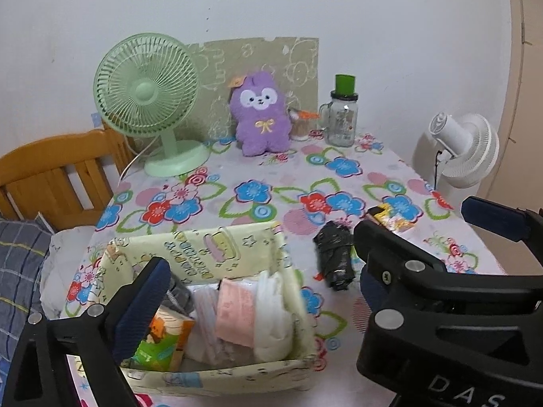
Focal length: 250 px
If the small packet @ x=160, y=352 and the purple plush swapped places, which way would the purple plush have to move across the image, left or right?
Left.
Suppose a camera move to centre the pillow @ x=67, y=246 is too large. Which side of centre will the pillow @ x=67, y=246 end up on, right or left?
Right.
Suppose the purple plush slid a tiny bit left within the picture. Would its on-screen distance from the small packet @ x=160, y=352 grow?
No.
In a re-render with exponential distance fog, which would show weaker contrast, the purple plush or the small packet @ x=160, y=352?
The purple plush.
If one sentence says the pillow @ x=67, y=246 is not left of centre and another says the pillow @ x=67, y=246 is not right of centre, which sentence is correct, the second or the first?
The second.
